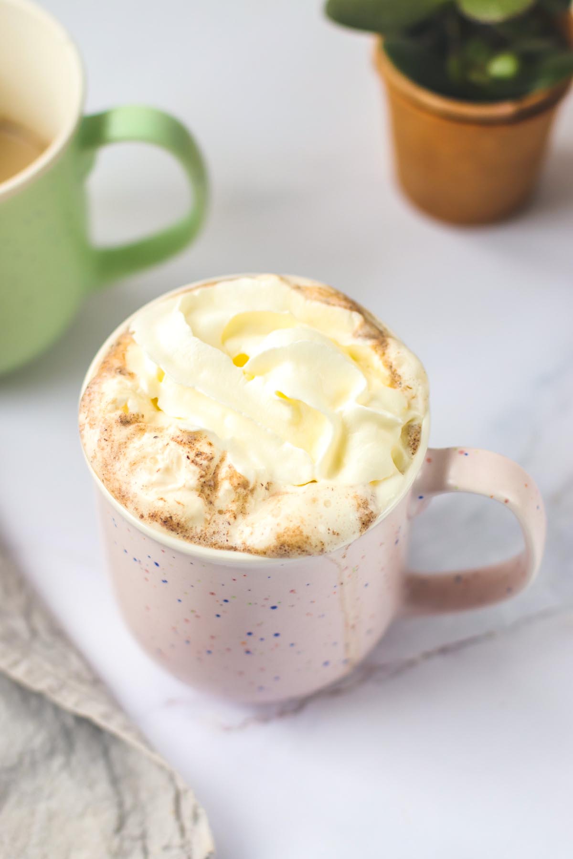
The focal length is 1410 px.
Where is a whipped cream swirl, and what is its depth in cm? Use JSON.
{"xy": [263, 412], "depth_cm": 35.3}
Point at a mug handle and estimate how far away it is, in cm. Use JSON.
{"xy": [184, 154], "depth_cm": 46.2}
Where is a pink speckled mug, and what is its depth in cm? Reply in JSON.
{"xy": [304, 595], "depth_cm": 35.6}
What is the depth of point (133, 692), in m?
0.430
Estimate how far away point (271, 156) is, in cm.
55.3
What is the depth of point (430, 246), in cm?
52.8
